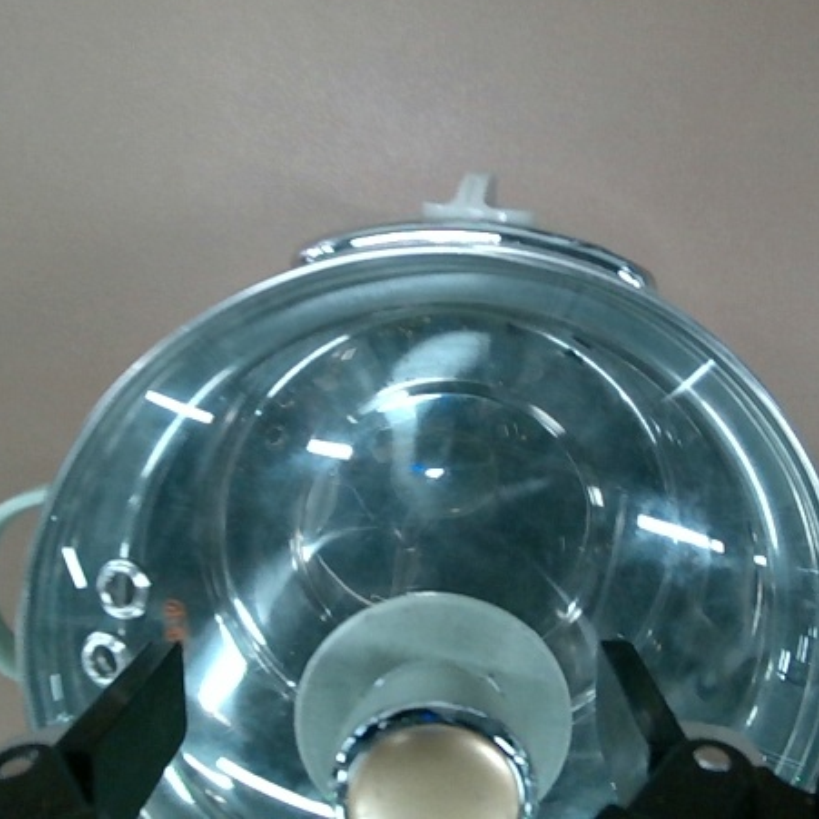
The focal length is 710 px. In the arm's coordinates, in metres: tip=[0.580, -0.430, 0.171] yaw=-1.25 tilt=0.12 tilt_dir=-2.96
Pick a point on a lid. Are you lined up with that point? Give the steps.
Lid: pixel (453, 409)
Spot straight below the gripper: (394, 640)
Error right in the image: about 0.016 m
Error up in the image: about 0.044 m
Image right, in the arm's axes = (cos(yaw), sin(yaw)) = (cos(-1.25), sin(-1.25)) = (0.315, -0.949)
Image up, in the arm's axes = (-sin(yaw), cos(yaw)) = (0.949, 0.315)
Move = error right * image right + error up * image up = 0.016 * (0.315, -0.949) + 0.044 * (0.949, 0.315) = (0.047, -0.001) m
New position = tip + move = (0.580, -0.430) + (0.047, -0.001) = (0.627, -0.431) m
Distance to move = sqrt(0.047^2 + (-0.001)^2) = 0.047 m
Lined up (within 0.02 m)? 0.047 >= 0.02, so no
